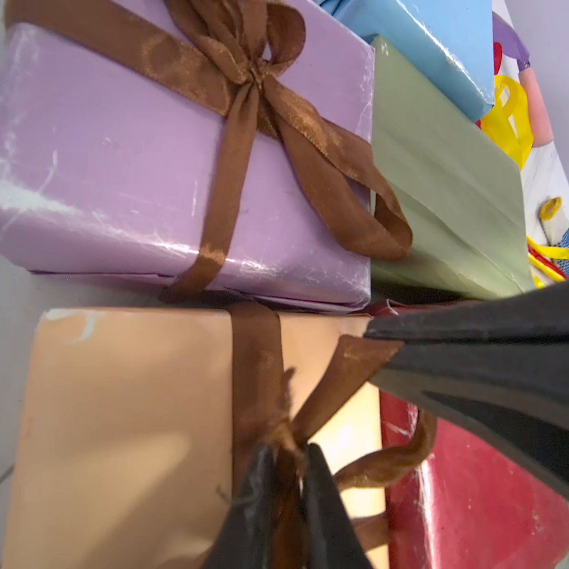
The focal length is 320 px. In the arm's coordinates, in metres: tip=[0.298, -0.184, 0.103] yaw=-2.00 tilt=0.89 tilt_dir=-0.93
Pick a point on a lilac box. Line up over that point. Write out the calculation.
Lilac box: pixel (121, 171)
Going straight down, the gripper lands at: (293, 461)
Error right in the image ≈ -0.055 m
Error up in the image ≈ 0.077 m
Image right, in the arm's axes = (cos(yaw), sin(yaw)) = (cos(-2.00), sin(-2.00)) = (-0.416, -0.909)
Image up, in the arm's axes = (-sin(yaw), cos(yaw)) = (0.909, -0.416)
Move = error right × image right + error up × image up = -0.055 × (-0.416, -0.909) + 0.077 × (0.909, -0.416) = (0.093, 0.018) m
Target = tip + move = (0.298, -0.184) + (0.093, 0.018) = (0.391, -0.166) m
Length of the move = √(0.093² + 0.018²) = 0.095 m
Already lined up (within 0.02 m)? 0.095 ≥ 0.02, so no
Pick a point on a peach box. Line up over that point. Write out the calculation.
Peach box: pixel (121, 418)
Going straight down, the gripper lands at: (293, 461)
Error right in the image ≈ -0.046 m
Error up in the image ≈ 0.012 m
Image right, in the arm's axes = (cos(yaw), sin(yaw)) = (cos(-2.00), sin(-2.00)) = (-0.416, -0.909)
Image up, in the arm's axes = (-sin(yaw), cos(yaw)) = (0.909, -0.416)
Move = error right × image right + error up × image up = -0.046 × (-0.416, -0.909) + 0.012 × (0.909, -0.416) = (0.030, 0.037) m
Target = tip + move = (0.298, -0.184) + (0.030, 0.037) = (0.328, -0.147) m
Length of the move = √(0.030² + 0.037²) = 0.048 m
Already lined up (within 0.02 m)? 0.048 ≥ 0.02, so no
